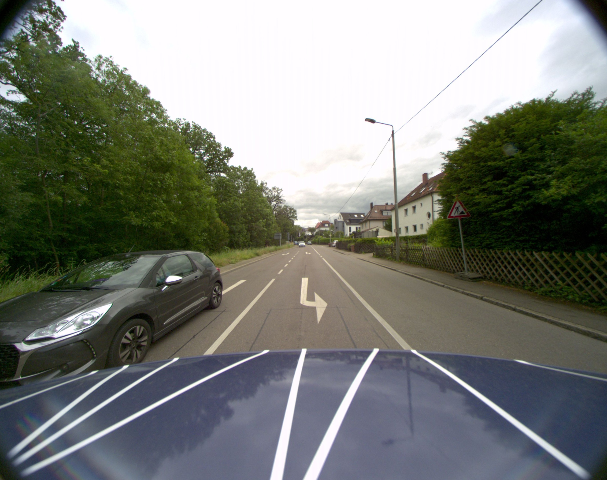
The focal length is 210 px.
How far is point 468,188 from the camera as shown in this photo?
6836 mm

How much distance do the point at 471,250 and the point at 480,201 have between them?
232 cm

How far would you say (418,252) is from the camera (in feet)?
36.7

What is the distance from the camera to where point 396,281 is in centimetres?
855

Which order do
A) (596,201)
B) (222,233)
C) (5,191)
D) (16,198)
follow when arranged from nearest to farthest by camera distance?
(596,201) < (5,191) < (16,198) < (222,233)

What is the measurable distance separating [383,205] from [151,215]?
55.4m

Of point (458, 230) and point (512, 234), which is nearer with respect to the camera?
point (512, 234)

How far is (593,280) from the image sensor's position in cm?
430

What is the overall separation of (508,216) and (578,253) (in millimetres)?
1693

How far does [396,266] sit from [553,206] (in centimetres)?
838

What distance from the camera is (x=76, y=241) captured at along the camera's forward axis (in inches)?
474

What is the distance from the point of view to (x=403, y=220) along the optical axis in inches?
1386

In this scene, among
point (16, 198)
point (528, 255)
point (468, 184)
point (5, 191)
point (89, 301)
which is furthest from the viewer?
point (16, 198)

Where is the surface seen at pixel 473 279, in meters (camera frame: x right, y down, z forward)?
(5.60, 1.24, 7.05)

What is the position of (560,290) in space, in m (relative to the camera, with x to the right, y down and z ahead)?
(5.85, 1.10, 4.88)

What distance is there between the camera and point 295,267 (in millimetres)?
13543

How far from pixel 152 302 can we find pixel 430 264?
37.8 ft

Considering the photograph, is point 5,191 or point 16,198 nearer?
point 5,191

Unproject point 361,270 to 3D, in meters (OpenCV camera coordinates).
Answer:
(3.07, 1.54, 11.61)

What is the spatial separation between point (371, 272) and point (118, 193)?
14496mm

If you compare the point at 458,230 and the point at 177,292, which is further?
the point at 458,230

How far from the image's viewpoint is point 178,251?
18.3 metres

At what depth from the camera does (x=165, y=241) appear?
710 inches
